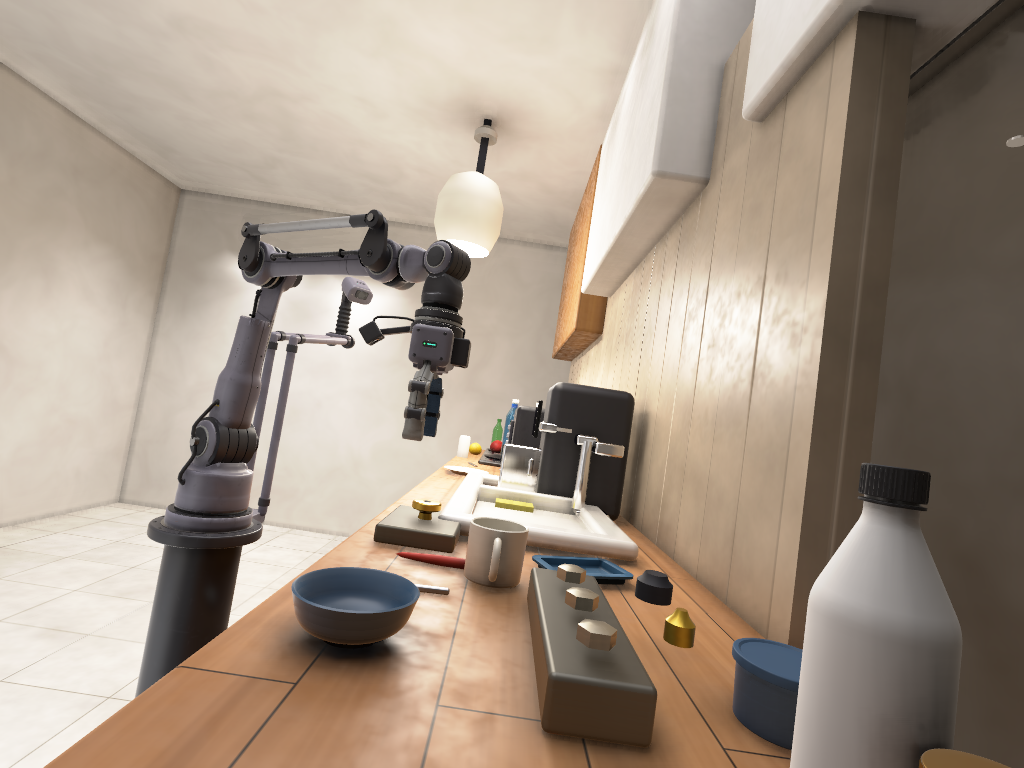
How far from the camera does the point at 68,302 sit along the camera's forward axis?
3.441m

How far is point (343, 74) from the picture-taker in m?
2.454

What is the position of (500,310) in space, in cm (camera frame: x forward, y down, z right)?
(431.3, -61.9, -9.7)

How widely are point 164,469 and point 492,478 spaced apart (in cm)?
373.1

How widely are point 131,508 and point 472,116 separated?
3.942 meters

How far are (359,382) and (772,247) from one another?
3.816 m

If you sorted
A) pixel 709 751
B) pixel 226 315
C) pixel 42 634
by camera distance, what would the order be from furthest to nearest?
pixel 226 315
pixel 42 634
pixel 709 751

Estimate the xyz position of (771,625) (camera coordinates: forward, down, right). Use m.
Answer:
(0.689, 0.325, 0.349)

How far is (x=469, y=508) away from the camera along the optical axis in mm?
1118

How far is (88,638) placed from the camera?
2.110 m

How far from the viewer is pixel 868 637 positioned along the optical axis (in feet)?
0.861

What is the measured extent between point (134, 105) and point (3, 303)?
1399 mm

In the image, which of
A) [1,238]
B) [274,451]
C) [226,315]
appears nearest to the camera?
[274,451]

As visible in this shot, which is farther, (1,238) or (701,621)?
(1,238)

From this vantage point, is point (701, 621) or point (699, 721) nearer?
point (699, 721)

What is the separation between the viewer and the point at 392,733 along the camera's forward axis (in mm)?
381

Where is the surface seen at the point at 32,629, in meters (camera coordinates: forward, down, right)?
(2.114, 1.013, -1.978)

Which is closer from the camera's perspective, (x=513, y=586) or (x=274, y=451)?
(x=513, y=586)

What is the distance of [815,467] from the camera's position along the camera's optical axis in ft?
2.173

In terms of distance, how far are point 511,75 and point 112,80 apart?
2280 millimetres

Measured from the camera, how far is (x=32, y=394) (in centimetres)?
328.2

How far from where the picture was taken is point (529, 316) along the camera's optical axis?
14.149ft

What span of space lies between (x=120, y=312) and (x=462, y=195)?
10.230 feet
